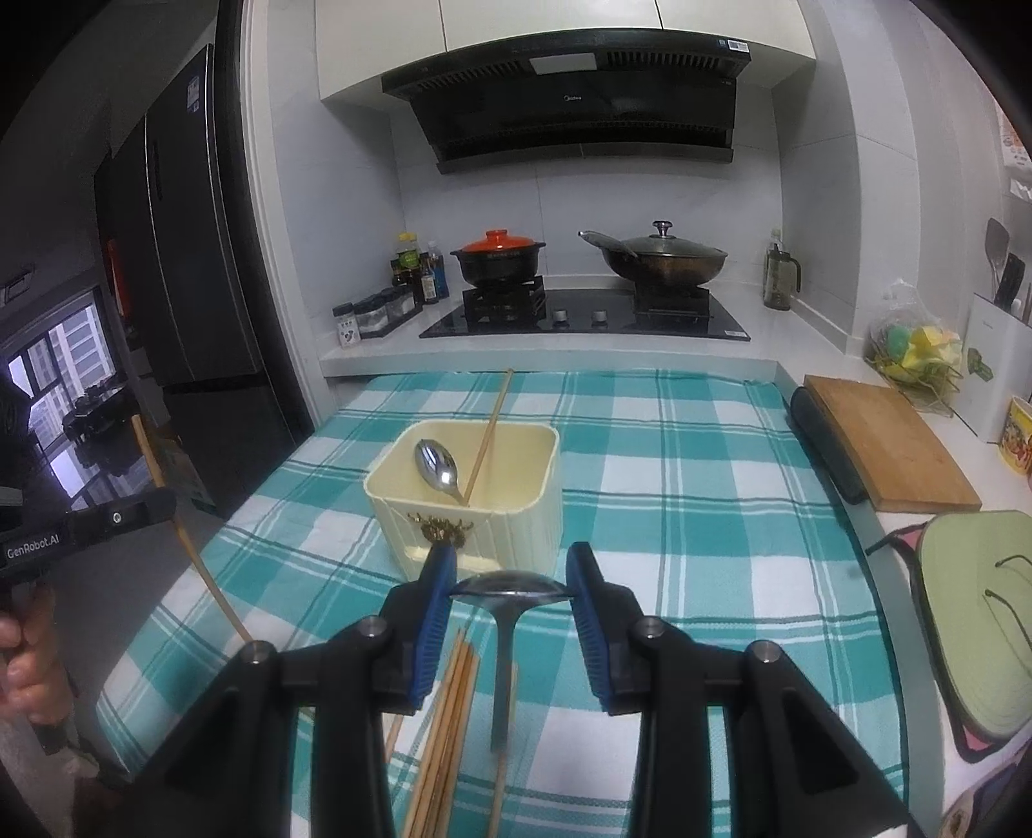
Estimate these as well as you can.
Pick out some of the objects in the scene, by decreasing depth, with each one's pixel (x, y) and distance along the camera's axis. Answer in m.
- black gas stove: [526, 307]; 0.948 m
- black pot: [510, 263]; 0.901 m
- frying pan: [663, 258]; 0.728 m
- cream plastic container: [513, 519]; 0.291 m

